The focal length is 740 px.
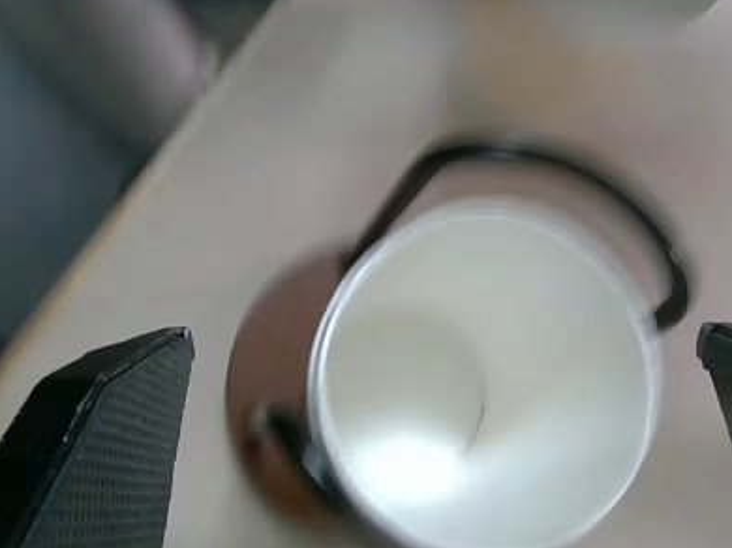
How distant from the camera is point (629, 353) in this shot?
0.539 ft

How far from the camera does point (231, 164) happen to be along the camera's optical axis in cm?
27.3

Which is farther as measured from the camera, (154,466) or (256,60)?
(256,60)

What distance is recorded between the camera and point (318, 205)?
0.275 m

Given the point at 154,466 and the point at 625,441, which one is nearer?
the point at 154,466

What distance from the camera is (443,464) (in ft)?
0.794

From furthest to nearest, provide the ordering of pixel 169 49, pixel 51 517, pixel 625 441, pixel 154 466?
1. pixel 169 49
2. pixel 625 441
3. pixel 154 466
4. pixel 51 517

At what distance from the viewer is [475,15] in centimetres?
30.9

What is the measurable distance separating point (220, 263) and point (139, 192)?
0.126 feet

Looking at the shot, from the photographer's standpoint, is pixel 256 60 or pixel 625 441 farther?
pixel 256 60

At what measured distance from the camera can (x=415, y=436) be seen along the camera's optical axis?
244 mm

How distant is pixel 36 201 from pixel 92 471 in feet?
2.981

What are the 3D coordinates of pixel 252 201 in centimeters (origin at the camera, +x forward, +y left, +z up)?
(27.1, 4.1, 2.6)

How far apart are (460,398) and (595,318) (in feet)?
0.281

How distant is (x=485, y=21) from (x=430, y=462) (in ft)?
0.598

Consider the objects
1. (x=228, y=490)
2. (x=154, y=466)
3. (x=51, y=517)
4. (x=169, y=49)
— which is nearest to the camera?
(x=51, y=517)

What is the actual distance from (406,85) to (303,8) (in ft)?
0.167

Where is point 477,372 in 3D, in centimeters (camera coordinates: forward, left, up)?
(24.9, -3.8, -3.3)

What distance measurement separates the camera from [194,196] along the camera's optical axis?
0.267 metres

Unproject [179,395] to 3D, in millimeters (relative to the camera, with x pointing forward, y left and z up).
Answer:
(99, 25, -16)

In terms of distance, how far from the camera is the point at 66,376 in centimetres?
7.7

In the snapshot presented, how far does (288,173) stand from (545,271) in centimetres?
12.7

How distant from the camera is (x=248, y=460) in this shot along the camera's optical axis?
244 mm
